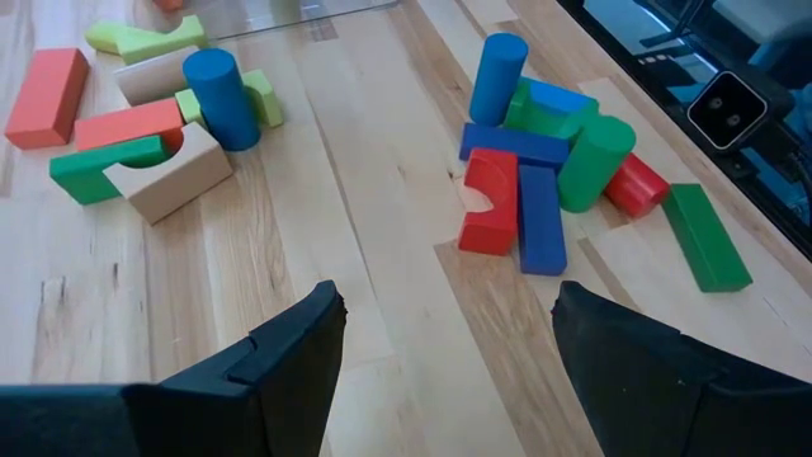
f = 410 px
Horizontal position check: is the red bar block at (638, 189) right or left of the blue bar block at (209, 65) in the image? Right
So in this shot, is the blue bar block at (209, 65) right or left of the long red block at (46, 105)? Right
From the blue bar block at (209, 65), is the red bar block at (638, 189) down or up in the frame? Down
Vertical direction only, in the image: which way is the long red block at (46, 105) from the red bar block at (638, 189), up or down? Up
